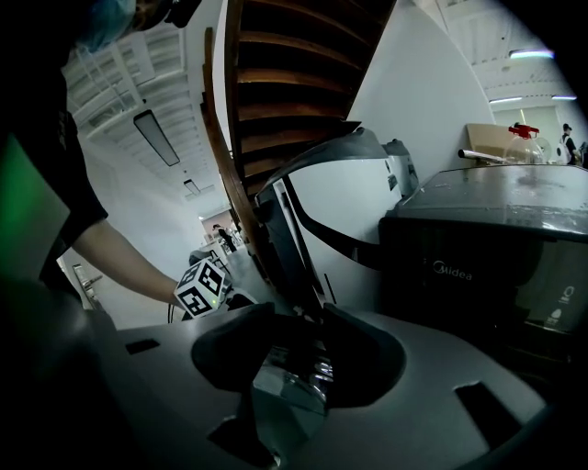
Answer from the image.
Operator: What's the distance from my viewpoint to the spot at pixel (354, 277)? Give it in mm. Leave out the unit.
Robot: 474
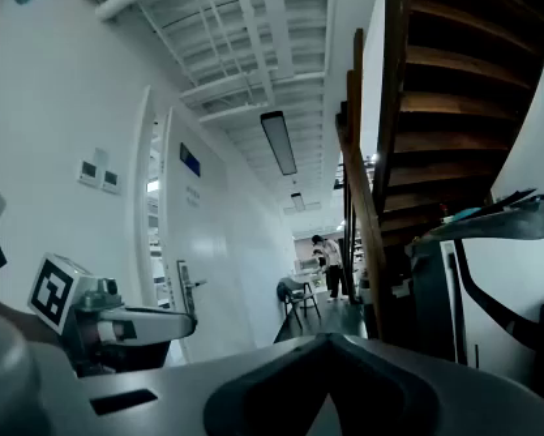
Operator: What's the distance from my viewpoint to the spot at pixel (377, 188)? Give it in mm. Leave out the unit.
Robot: 1368
